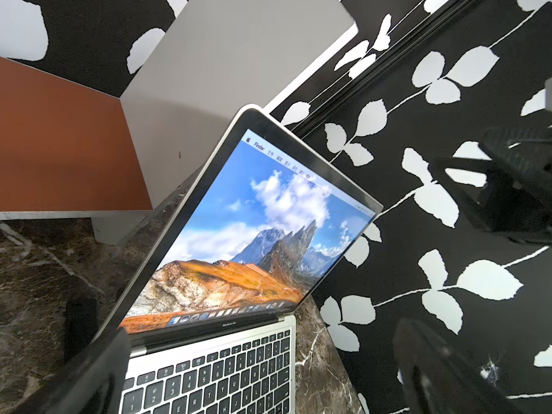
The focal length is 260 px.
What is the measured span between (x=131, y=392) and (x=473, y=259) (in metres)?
0.692

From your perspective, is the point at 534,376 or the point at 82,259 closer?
the point at 82,259

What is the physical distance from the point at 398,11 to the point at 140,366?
2.495 feet

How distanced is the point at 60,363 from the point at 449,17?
940mm

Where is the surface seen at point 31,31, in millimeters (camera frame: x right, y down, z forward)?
(-328, -219, 313)

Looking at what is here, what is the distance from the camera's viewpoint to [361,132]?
757 mm

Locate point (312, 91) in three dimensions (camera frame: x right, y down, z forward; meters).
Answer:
(0.094, -0.295, 0.704)

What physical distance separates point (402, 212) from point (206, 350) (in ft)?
1.939

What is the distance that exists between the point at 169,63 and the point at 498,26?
747 millimetres

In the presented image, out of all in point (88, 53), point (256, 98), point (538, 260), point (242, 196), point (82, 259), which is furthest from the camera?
point (538, 260)

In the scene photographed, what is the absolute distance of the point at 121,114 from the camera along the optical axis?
0.969 feet

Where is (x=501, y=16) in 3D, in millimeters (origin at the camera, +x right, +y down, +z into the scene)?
(505, -404, 613)

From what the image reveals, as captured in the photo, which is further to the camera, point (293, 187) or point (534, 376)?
point (534, 376)

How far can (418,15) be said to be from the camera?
2.092 feet

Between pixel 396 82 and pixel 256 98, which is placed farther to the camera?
pixel 396 82

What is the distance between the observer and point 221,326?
299 millimetres

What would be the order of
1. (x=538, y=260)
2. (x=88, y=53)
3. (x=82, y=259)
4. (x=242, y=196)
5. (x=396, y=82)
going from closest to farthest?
(x=242, y=196) → (x=82, y=259) → (x=88, y=53) → (x=538, y=260) → (x=396, y=82)

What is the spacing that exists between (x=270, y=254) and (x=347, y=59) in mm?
586

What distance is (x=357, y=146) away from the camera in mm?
760

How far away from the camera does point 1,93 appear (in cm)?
19.5

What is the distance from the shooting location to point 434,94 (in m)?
0.672

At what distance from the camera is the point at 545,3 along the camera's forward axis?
579 mm

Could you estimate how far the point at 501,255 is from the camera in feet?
1.994
